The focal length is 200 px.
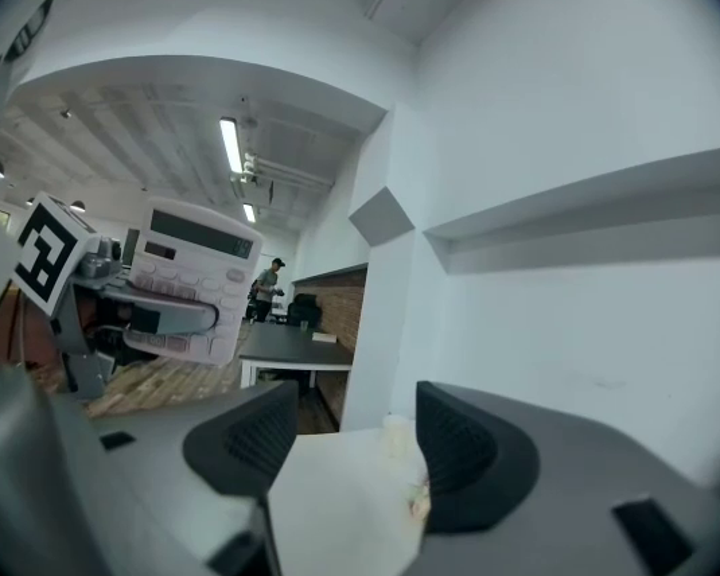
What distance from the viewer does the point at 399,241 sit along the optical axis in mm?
884

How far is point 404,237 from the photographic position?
2.777 feet

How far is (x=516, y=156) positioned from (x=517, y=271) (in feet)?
1.137

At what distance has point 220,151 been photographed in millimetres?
2616

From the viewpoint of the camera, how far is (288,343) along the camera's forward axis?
1.574 m

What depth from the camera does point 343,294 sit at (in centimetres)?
201.3

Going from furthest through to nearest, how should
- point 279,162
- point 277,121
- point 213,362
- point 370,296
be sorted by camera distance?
1. point 279,162
2. point 277,121
3. point 370,296
4. point 213,362

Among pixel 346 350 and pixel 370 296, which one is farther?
pixel 346 350

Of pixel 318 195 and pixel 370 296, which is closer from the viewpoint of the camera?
pixel 370 296

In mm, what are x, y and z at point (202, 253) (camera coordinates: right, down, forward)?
(-143, -31, 154)

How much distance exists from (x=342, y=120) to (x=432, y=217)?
0.801m

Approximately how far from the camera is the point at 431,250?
801 mm

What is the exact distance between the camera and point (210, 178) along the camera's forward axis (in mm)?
3420

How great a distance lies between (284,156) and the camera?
8.393 feet

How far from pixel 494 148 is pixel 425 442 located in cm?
76.4

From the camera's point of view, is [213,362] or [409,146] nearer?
[213,362]

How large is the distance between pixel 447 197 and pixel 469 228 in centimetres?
13.9

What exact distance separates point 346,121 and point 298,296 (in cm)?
225.2

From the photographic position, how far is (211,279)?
166 mm

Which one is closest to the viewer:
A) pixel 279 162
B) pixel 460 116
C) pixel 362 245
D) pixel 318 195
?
pixel 460 116

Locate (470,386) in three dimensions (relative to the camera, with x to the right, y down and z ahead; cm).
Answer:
(39.4, 35.4, 63.3)

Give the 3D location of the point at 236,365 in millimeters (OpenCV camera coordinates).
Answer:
(-1794, 1141, 2557)

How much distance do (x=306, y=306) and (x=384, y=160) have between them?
2.161 meters
